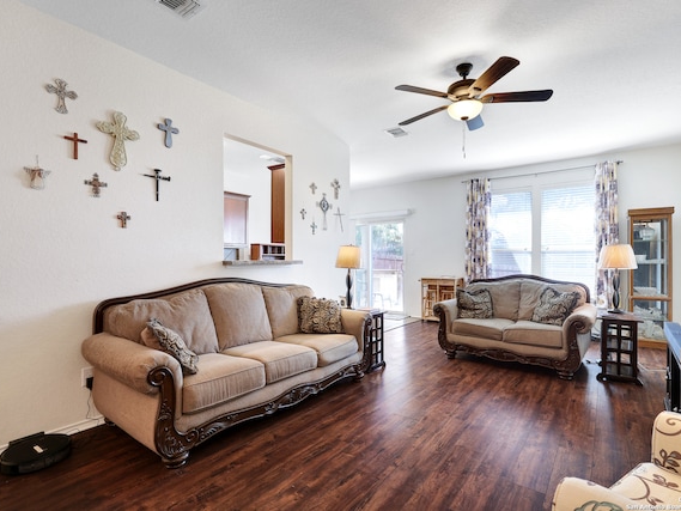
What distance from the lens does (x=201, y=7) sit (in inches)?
88.3

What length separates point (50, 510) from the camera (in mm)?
1714

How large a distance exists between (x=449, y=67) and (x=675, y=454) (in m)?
2.81

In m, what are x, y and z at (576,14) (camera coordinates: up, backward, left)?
(1.55, -2.24, -1.52)

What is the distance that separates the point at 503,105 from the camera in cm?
361

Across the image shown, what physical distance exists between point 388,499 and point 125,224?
2611mm

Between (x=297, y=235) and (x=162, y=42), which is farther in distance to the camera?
(x=297, y=235)

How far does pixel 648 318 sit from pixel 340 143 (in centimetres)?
483

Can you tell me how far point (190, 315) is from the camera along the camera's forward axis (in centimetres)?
280

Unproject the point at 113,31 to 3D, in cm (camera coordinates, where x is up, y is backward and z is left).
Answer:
(159, -253, 162)

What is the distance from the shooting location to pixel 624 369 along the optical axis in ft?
11.7

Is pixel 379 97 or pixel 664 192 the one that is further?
pixel 664 192

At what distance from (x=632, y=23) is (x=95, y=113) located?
12.4 ft

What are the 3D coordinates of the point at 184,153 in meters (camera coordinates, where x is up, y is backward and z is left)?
(0.90, -3.15, 1.38)

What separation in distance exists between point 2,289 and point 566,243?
6.60m

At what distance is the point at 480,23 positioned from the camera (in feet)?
7.65

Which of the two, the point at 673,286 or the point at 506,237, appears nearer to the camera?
the point at 673,286

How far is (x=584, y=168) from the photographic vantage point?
5377 mm

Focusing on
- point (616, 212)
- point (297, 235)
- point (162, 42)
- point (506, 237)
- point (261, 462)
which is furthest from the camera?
point (506, 237)

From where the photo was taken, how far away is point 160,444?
200 centimetres

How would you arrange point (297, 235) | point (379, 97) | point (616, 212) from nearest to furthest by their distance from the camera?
point (379, 97), point (297, 235), point (616, 212)

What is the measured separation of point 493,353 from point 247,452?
2.87m

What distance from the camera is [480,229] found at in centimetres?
619
